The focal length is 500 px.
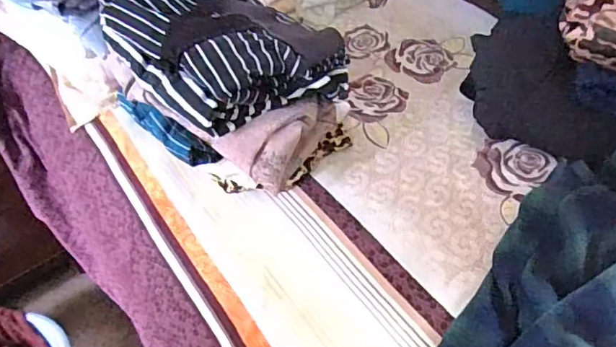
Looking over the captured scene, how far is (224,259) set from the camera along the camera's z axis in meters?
0.610

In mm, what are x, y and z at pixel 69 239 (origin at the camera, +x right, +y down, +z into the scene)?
(-481, 134, 1000)

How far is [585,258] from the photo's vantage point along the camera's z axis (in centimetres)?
49.6

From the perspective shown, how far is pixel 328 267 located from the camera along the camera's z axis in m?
0.581

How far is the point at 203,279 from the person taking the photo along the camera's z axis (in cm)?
60.4

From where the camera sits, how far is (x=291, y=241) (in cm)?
61.1

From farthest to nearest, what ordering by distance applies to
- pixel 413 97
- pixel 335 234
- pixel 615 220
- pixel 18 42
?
pixel 18 42, pixel 413 97, pixel 335 234, pixel 615 220

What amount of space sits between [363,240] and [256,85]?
222 mm

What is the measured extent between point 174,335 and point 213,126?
268 millimetres

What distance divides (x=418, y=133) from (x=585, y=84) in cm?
21.9

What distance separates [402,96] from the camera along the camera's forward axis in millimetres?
806

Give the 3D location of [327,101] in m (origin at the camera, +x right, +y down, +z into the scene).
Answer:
(0.025, -0.094, 0.670)

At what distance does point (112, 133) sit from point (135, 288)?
9.56 inches

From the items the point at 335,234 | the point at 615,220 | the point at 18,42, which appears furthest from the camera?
the point at 18,42

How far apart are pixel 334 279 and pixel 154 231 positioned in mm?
256

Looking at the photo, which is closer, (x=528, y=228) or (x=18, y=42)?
(x=528, y=228)

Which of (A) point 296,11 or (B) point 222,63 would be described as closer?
(B) point 222,63

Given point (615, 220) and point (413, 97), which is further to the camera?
point (413, 97)

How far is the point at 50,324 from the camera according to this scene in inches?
44.25

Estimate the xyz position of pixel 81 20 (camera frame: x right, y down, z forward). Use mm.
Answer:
(-333, -223, 754)

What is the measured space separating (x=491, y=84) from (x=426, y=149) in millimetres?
123

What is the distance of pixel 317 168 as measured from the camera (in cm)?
67.9

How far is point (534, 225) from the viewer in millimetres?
541
